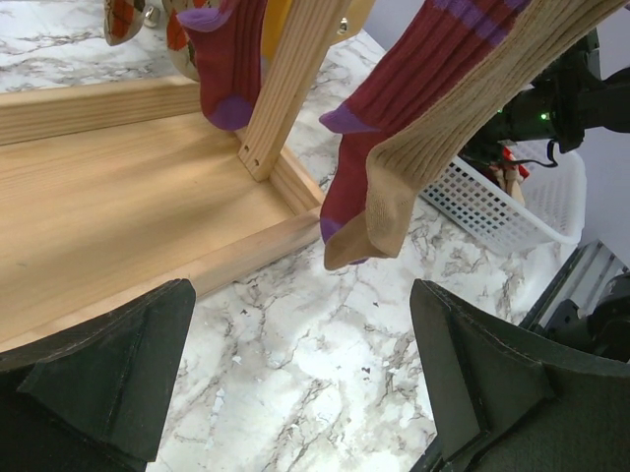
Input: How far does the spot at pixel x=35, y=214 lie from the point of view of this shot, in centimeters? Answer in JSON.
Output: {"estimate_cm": 34.1}
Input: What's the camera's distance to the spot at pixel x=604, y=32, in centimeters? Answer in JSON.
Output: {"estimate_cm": 58.0}
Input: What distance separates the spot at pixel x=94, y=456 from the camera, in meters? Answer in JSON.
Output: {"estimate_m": 0.085}
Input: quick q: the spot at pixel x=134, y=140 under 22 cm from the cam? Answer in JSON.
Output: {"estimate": false}
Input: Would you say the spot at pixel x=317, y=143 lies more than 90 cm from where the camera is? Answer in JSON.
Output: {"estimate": false}
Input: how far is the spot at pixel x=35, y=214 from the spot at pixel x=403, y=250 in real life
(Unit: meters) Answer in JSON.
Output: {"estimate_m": 0.401}
